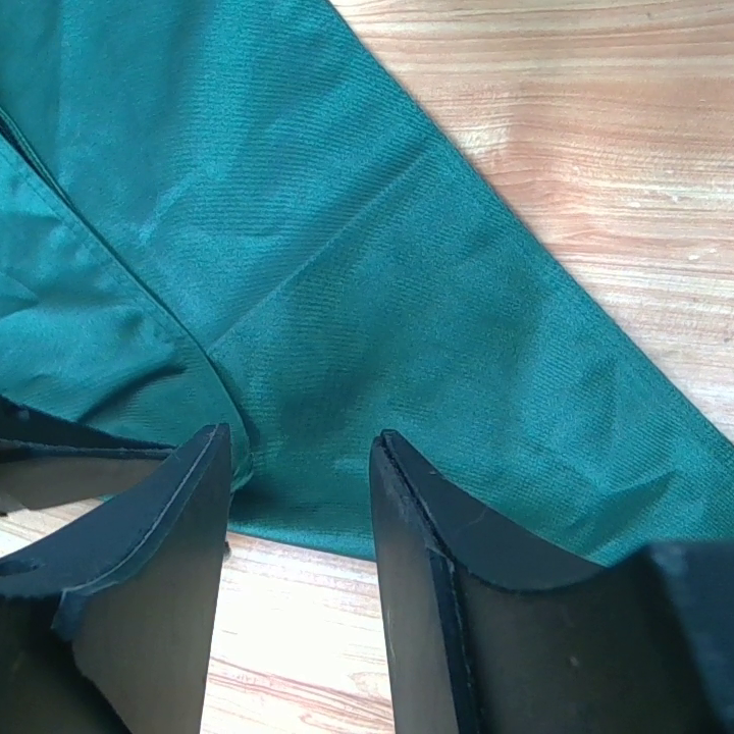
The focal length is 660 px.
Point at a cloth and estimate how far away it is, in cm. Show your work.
Location: (206, 243)
Opposite edges: (352, 554), (363, 47)
Span in pixels = √((363 − 352)² + (554 − 47)²) = 507 px
Real span ≈ 20.3 cm
Distance = focal length × real span ÷ span in pixels = 660 × 20.3 ÷ 507 = 26.4 cm
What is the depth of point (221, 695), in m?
0.286
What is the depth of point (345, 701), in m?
0.268
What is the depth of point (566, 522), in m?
0.237
